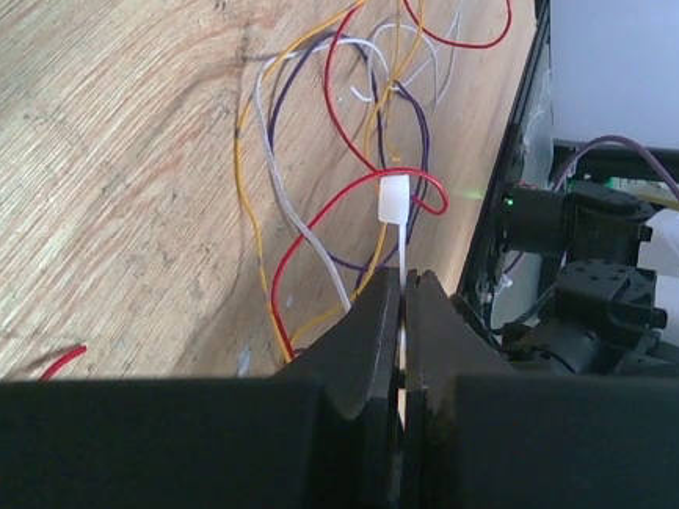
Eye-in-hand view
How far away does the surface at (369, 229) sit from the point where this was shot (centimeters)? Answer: around 32.9 cm
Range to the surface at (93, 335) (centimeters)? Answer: around 17.3 cm
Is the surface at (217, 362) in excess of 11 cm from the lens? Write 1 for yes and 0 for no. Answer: 1
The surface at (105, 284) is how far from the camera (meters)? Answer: around 0.174 m
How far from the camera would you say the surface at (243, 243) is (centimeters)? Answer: around 22.8 cm
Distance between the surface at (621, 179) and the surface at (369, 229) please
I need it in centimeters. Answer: around 66.1 cm
